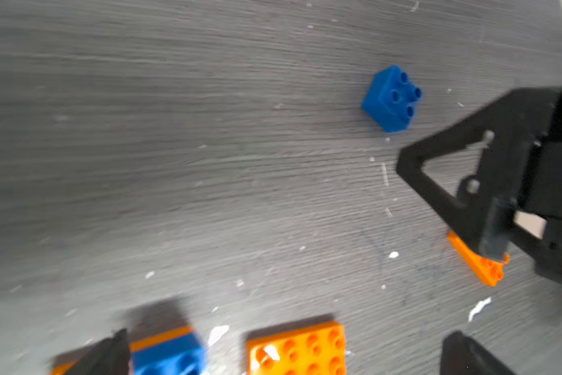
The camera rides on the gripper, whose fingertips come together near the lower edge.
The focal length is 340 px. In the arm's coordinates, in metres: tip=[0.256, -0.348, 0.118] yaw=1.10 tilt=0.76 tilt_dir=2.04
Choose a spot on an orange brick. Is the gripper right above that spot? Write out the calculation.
Orange brick: pixel (309, 349)
Where the gripper would land: (186, 288)
Offset right in the picture ≈ 0.070 m
Offset up in the picture ≈ -0.037 m
Picture right, in the arm's axes = (cos(yaw), sin(yaw)) = (cos(1.10), sin(1.10)) = (0.454, 0.891)
Picture up, in the arm's axes = (-sin(yaw), cos(yaw)) = (-0.891, 0.454)
Move = offset right × picture right + offset up × picture up = 0.070 × (0.454, 0.891) + (-0.037) × (-0.891, 0.454) = (0.065, 0.046) m
Target = tip + move = (0.256, -0.348) + (0.065, 0.046) = (0.321, -0.302) m
Length of the move = √(0.065² + 0.046²) = 0.080 m
Lined up (within 0.02 m)? 0.080 ≥ 0.02, so no
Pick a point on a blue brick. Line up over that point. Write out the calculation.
Blue brick: pixel (390, 100)
Where the gripper would land: (186, 288)
Offset right in the picture ≈ 0.128 m
Offset up in the picture ≈ 0.109 m
Picture right, in the arm's axes = (cos(yaw), sin(yaw)) = (cos(1.10), sin(1.10)) = (0.454, 0.891)
Picture up, in the arm's axes = (-sin(yaw), cos(yaw)) = (-0.891, 0.454)
Move = offset right × picture right + offset up × picture up = 0.128 × (0.454, 0.891) + 0.109 × (-0.891, 0.454) = (-0.039, 0.164) m
Target = tip + move = (0.256, -0.348) + (-0.039, 0.164) = (0.217, -0.184) m
Length of the move = √((-0.039)² + 0.164²) = 0.169 m
Already lined up (within 0.02 m)? 0.169 ≥ 0.02, so no
